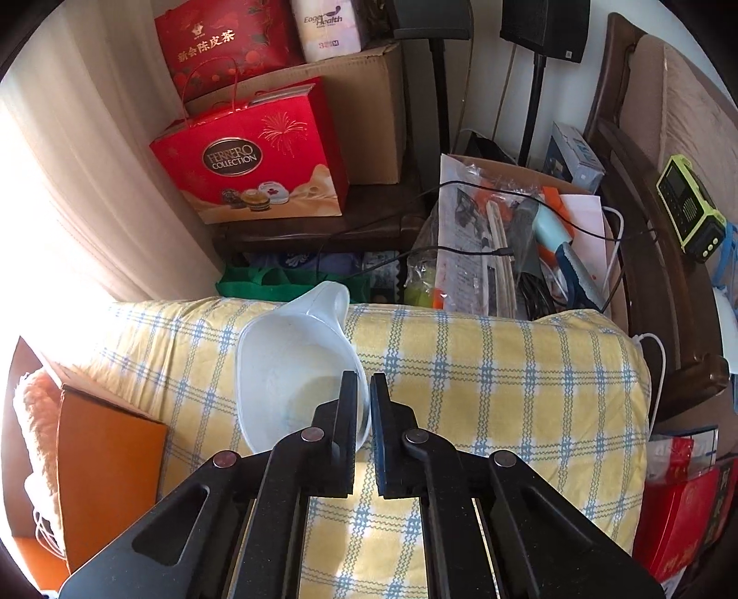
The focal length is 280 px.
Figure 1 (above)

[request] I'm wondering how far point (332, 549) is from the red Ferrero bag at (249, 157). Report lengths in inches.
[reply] Approx. 18.9 inches
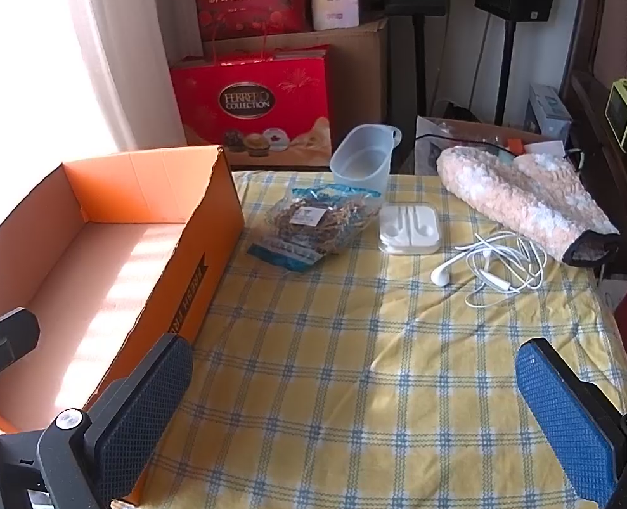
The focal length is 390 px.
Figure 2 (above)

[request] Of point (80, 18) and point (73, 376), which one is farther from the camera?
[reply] Point (80, 18)
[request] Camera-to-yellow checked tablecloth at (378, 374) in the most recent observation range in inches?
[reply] Approx. 10.8 inches
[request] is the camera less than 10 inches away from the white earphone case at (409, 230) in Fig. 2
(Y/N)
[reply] N
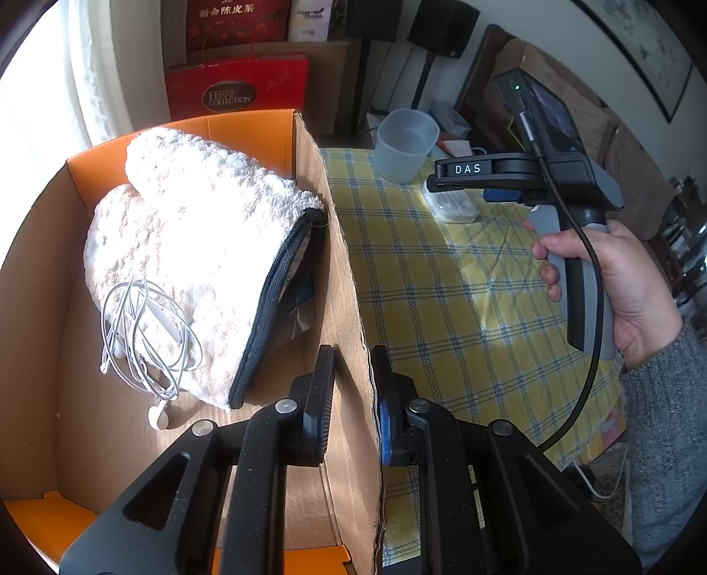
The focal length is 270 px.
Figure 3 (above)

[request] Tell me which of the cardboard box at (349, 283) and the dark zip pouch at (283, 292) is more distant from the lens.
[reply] The dark zip pouch
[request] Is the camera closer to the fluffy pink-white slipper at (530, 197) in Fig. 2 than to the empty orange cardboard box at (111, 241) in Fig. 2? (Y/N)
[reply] Y
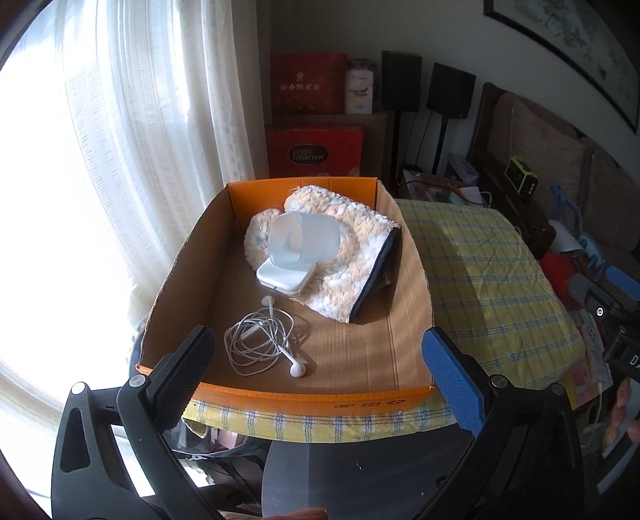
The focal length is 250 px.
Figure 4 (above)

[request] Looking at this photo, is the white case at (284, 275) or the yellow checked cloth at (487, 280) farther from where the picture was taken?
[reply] The yellow checked cloth
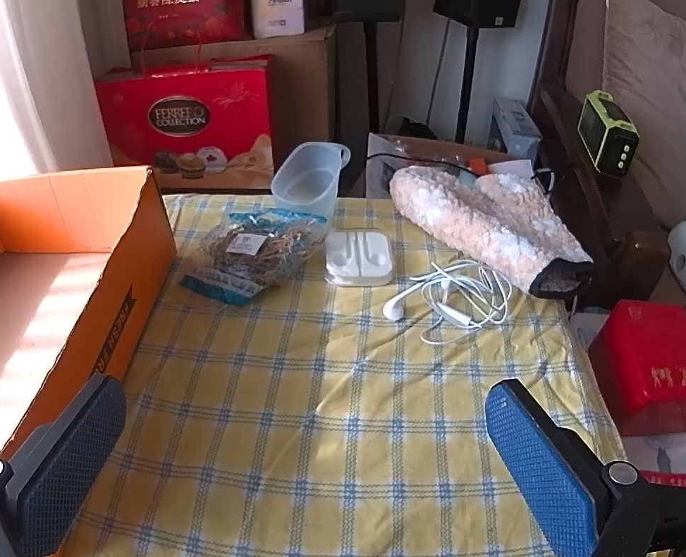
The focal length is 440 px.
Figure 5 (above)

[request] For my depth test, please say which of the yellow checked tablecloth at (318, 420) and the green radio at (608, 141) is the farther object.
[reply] The green radio
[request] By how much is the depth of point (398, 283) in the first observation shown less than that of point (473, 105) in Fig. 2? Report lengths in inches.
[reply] 17.0 inches
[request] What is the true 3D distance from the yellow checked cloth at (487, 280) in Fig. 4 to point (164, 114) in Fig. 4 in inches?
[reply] Approx. 23.0 inches
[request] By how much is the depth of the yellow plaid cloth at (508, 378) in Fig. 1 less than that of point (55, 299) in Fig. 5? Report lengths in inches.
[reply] 7.3 inches
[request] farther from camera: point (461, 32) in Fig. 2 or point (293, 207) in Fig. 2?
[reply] Point (461, 32) in Fig. 2
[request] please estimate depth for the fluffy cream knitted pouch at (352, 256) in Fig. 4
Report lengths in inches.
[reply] Approx. 11.4 inches
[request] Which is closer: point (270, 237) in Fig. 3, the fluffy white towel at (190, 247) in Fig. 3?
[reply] Point (270, 237) in Fig. 3
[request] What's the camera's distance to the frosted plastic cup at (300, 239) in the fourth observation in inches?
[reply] Approx. 11.0 inches
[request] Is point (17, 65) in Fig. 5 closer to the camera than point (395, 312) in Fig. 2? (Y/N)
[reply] N
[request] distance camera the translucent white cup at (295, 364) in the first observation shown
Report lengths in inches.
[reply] Approx. 5.1 inches
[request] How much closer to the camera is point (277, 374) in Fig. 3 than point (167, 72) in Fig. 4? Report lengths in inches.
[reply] 3.4 inches
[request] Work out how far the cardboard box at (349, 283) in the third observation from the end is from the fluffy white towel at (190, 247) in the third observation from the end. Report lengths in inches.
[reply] Approx. 4.2 inches
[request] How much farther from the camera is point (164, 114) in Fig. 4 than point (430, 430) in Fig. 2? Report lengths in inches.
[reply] 2.3 inches
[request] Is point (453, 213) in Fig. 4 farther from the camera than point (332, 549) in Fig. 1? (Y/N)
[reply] Y
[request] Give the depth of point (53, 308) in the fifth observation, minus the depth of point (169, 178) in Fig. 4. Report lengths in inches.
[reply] -2.0 inches
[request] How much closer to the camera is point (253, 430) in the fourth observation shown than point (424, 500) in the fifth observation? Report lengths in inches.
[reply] 1.5 inches
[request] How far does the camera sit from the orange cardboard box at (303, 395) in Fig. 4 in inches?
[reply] Approx. 5.7 inches
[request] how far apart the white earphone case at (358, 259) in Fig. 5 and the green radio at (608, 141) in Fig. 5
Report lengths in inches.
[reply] Approx. 17.3 inches
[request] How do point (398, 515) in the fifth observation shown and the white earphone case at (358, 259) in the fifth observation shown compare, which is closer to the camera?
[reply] Point (398, 515) in the fifth observation shown
